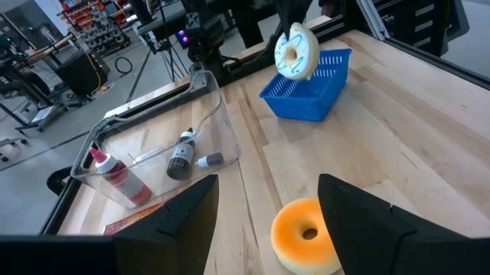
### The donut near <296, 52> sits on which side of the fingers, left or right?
right

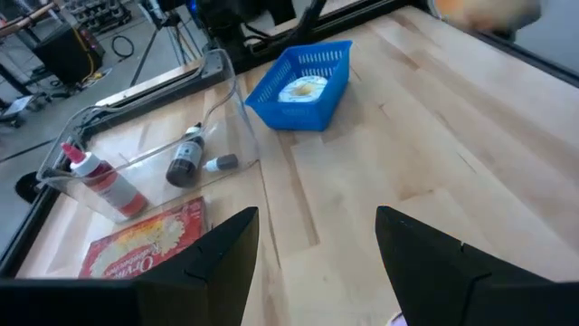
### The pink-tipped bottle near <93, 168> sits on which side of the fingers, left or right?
left

